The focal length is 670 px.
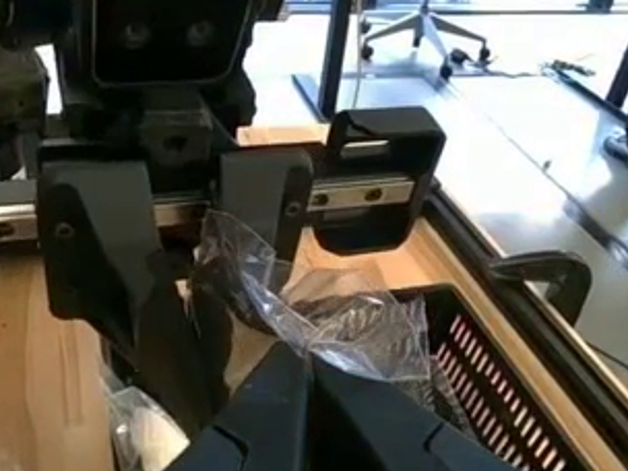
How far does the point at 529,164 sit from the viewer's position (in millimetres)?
2665

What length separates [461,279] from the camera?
53.7 centimetres

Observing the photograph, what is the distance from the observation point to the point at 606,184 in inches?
101.87

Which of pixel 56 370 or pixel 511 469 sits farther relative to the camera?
pixel 56 370

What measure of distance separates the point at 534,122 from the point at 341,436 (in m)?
3.098

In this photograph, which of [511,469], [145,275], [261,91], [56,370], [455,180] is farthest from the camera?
[261,91]

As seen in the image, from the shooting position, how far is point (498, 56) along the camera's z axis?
11.608 ft

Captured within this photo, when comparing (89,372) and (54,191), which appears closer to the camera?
(54,191)

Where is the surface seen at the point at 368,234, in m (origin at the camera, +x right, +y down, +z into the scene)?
(0.020, 0.000, 0.253)

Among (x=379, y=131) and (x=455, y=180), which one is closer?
(x=379, y=131)

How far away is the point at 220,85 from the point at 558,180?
254.5 cm

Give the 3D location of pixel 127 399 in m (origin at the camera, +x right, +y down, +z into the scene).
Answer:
(-0.089, 0.078, 0.311)

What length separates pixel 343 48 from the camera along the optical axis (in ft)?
8.860

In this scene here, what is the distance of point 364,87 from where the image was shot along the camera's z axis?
309.7 centimetres

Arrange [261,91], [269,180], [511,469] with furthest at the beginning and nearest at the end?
[261,91]
[269,180]
[511,469]

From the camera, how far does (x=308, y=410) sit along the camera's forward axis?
0.272 ft

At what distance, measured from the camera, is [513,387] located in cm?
38.6

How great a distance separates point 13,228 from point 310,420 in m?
0.138

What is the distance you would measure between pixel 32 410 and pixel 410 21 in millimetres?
3348

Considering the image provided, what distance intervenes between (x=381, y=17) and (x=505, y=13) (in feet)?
2.899

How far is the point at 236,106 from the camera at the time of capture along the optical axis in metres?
0.213

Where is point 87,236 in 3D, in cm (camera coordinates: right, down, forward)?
(-6.0, 0.0, 17.2)

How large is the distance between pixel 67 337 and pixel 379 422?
39.6 cm
